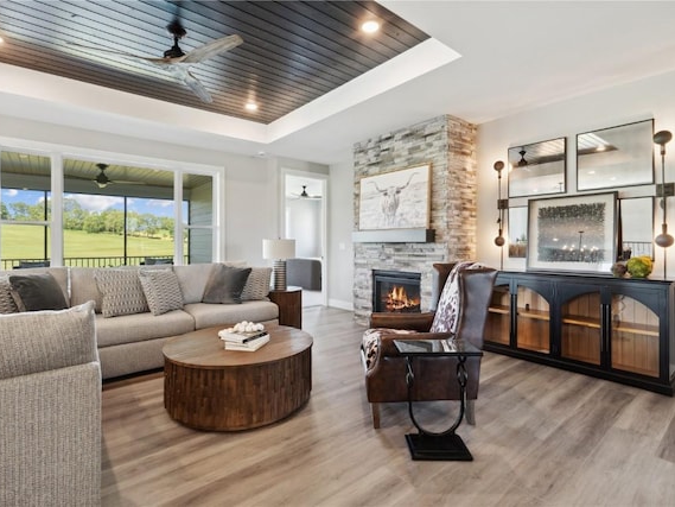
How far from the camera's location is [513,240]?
13.6 feet

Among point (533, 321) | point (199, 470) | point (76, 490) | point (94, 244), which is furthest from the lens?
point (94, 244)

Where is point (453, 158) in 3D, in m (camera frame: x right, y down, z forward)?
(1.37, -1.12, 4.20)

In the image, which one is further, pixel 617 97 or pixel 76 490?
pixel 617 97

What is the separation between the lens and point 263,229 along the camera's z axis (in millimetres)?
6031

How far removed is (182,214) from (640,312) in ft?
18.3

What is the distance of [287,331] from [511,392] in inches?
75.2

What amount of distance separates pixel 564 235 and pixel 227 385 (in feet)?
11.6

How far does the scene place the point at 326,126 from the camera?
176 inches

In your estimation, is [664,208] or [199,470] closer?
[199,470]

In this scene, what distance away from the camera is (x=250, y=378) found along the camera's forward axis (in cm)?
225

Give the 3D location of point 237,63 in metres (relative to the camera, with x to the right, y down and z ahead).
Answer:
(-0.97, -1.83, 3.38)

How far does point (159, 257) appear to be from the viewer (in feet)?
16.8

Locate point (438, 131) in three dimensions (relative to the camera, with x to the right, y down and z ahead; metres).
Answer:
(1.19, -1.45, 4.21)

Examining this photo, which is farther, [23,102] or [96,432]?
[23,102]

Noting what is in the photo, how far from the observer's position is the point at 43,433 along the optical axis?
1.15 m

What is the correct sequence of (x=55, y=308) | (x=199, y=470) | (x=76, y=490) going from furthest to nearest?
(x=55, y=308) > (x=199, y=470) > (x=76, y=490)

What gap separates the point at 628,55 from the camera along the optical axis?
9.55 feet

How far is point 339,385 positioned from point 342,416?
1.78 ft

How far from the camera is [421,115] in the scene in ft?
13.6

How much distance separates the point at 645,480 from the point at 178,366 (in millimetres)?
2701

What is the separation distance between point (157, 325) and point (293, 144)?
3.20 metres

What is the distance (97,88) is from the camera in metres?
3.81
